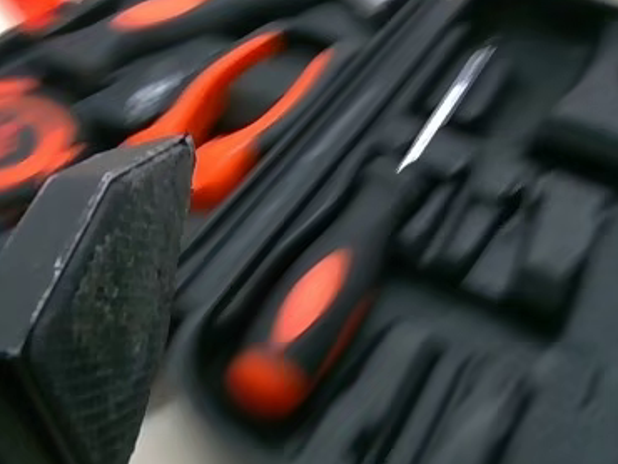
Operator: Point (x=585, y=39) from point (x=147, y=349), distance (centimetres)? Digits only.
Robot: 26.0
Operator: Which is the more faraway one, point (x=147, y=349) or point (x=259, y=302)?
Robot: point (x=259, y=302)
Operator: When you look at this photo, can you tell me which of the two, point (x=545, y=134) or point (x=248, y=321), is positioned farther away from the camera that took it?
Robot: point (x=545, y=134)
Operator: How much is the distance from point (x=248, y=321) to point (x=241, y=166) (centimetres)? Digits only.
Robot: 5.9
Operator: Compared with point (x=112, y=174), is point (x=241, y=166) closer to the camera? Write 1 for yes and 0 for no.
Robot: 0
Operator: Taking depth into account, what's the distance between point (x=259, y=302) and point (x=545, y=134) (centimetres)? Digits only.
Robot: 12.6
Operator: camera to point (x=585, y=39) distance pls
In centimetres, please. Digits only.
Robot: 27.5
